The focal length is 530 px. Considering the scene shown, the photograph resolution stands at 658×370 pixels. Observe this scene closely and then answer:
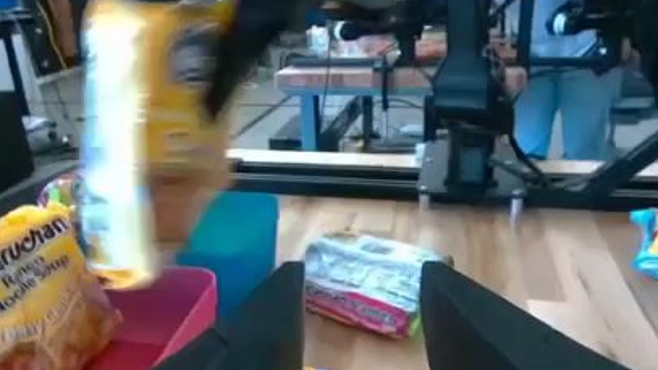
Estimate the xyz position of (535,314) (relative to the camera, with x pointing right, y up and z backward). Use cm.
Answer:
(16.9, -10.6, -42.7)

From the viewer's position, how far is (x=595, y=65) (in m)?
1.608

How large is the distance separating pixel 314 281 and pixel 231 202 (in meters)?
0.136

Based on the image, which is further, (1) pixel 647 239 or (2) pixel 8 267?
(1) pixel 647 239

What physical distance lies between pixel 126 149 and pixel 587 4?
5.315ft

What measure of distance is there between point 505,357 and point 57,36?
522.2 centimetres

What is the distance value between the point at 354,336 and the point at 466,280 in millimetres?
328

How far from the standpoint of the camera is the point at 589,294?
0.449 meters

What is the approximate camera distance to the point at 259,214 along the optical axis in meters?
0.512

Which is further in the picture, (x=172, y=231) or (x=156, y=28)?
(x=172, y=231)

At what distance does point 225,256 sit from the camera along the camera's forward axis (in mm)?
409

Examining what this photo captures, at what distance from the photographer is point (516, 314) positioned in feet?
0.265

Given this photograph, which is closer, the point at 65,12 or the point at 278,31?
the point at 278,31

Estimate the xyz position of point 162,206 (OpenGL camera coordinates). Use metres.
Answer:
(-0.071, -0.009, -0.221)

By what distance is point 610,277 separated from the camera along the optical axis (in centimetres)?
47.5

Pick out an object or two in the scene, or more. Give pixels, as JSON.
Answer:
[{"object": "red bin", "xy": [165, 325]}]

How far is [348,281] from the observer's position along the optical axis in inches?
16.94

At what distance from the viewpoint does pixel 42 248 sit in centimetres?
35.7
